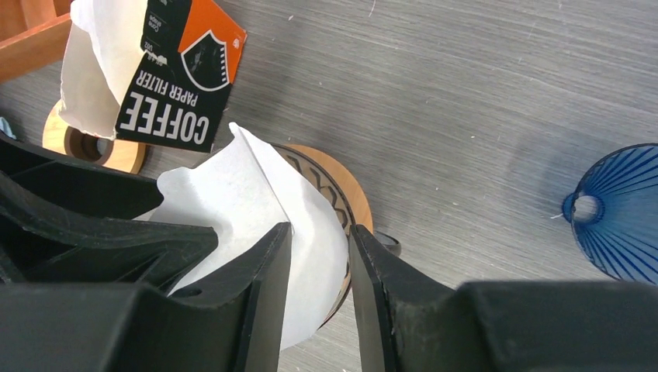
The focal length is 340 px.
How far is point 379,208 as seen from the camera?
32.6cm

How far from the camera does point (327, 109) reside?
334 millimetres

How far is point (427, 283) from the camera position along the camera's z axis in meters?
0.081

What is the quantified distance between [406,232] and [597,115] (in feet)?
0.642

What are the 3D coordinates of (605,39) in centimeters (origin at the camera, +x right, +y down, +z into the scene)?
(24.6, -13.2, 29.1)

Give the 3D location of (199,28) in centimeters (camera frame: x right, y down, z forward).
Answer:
(-10.4, -13.4, 27.6)

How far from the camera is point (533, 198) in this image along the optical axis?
0.301 metres

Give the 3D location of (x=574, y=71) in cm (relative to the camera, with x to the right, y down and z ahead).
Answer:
(22.2, -10.5, 29.5)

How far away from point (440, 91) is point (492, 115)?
0.171ft

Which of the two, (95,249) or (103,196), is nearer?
(95,249)

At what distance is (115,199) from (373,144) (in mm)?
222

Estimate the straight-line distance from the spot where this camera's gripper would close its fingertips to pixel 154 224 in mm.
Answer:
73

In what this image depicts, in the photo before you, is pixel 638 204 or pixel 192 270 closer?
pixel 192 270

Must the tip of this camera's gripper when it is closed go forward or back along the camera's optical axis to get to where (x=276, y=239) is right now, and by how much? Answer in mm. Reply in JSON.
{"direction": "back", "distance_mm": 28}

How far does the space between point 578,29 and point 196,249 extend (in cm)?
36.0

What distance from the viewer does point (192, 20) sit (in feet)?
0.873

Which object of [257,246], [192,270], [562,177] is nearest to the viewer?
[257,246]

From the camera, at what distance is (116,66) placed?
22.7 centimetres

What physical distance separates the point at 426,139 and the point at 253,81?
185mm

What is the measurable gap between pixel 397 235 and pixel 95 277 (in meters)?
0.250

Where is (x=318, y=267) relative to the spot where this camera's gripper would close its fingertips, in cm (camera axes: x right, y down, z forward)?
(0.0, 1.5, -0.7)

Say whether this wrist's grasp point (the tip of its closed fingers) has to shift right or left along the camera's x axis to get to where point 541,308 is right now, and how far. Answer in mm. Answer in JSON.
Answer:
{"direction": "right", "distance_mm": 24}

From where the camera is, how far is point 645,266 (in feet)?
0.749

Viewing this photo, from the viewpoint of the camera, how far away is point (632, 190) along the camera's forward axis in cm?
24.0

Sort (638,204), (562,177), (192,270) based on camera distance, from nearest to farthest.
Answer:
(192,270) < (638,204) < (562,177)

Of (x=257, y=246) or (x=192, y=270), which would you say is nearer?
(x=257, y=246)

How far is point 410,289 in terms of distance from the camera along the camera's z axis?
7.5cm
